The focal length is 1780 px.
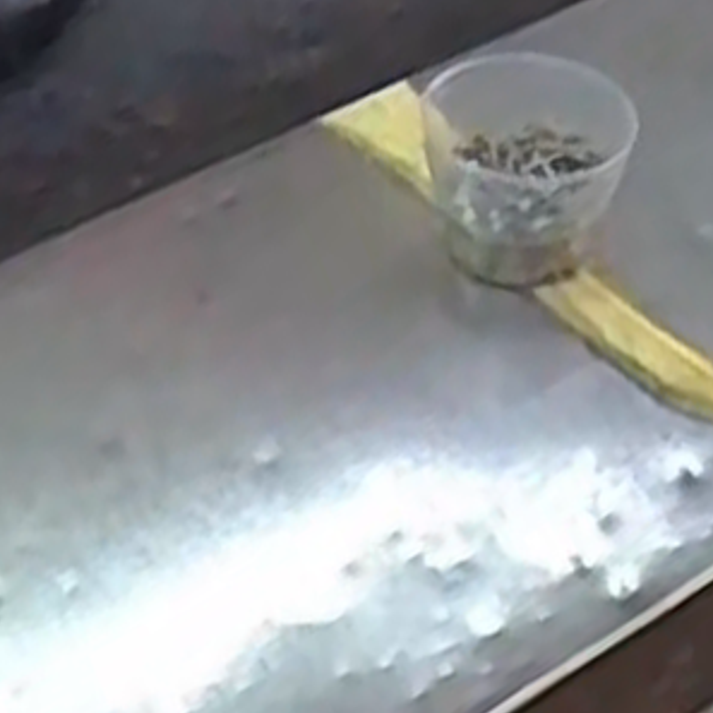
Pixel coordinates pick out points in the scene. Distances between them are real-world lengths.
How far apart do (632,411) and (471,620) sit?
8.6 centimetres

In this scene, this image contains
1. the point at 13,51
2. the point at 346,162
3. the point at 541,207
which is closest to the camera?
the point at 541,207

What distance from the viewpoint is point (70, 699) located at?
45.0 centimetres

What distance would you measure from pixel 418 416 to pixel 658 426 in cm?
6.8

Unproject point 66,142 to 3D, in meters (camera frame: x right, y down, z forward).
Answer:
(-0.110, -0.081, 0.668)

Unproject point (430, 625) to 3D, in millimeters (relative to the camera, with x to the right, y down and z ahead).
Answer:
(19, 68, 460)

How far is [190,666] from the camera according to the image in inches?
17.90

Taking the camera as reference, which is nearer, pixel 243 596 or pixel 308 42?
pixel 243 596

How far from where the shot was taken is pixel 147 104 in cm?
67.9

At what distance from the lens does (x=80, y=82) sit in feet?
2.258

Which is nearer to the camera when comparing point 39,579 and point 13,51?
point 39,579

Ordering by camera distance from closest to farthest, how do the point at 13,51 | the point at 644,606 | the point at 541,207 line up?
1. the point at 644,606
2. the point at 541,207
3. the point at 13,51

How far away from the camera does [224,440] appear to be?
1.650ft

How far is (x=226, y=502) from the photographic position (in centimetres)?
48.7

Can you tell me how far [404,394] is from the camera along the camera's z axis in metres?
0.518

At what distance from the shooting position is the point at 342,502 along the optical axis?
488 mm

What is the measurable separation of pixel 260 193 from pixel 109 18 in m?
0.170

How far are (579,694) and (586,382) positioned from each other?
9.6 centimetres

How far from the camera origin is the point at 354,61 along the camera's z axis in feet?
2.267

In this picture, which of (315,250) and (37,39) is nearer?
(315,250)

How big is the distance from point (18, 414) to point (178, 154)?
0.593 feet

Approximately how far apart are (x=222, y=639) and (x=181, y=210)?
0.574 ft

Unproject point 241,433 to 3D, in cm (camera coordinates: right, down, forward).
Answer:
(-3.3, 2.2, 50.5)
